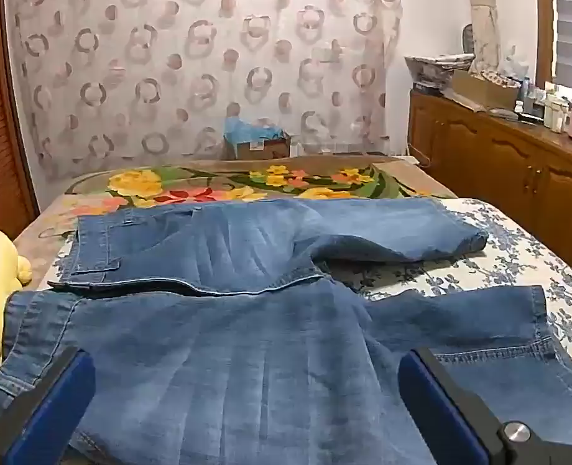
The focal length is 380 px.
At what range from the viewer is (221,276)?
0.387 meters

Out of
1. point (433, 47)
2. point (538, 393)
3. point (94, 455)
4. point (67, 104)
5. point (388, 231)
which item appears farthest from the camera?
point (433, 47)

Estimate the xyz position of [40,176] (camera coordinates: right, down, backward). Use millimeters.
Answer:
(-1527, -366, -2020)

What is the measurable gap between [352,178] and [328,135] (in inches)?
36.66

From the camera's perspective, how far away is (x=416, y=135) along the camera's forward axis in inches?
92.11

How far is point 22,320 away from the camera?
25.5 centimetres

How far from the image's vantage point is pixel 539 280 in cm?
40.9

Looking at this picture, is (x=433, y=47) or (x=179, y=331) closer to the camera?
(x=179, y=331)

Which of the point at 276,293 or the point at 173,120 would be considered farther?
the point at 173,120

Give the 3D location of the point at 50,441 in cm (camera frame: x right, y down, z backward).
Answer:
(-5.6, 5.1, -6.9)

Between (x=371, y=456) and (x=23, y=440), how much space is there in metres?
0.189

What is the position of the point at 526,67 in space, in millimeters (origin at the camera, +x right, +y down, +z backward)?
(1364, -915, -1681)

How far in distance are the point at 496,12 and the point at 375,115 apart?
107.1 cm

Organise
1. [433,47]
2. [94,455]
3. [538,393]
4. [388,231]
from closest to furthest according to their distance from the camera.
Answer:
1. [94,455]
2. [538,393]
3. [388,231]
4. [433,47]

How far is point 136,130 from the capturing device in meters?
2.048

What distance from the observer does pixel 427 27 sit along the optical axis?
83.66 inches

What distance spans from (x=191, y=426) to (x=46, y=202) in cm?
241.0

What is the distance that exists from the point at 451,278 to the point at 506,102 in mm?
1723

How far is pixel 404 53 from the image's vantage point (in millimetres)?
2188

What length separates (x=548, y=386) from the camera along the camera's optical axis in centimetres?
26.0

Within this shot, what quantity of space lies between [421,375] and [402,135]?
2.556 metres

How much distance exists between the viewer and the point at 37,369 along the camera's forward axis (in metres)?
0.231
